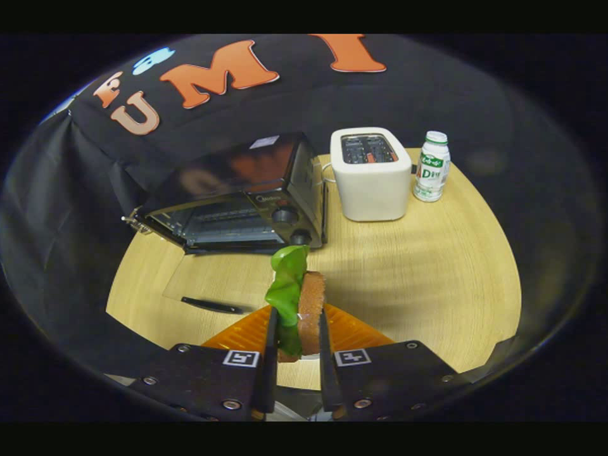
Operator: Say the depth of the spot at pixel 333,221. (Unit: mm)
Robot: 453mm
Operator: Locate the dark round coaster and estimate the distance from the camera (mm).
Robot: Dark round coaster not found
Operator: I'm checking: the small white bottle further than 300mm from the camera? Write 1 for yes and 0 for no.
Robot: 1
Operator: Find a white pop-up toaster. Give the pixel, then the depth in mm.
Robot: 371,174, 314mm
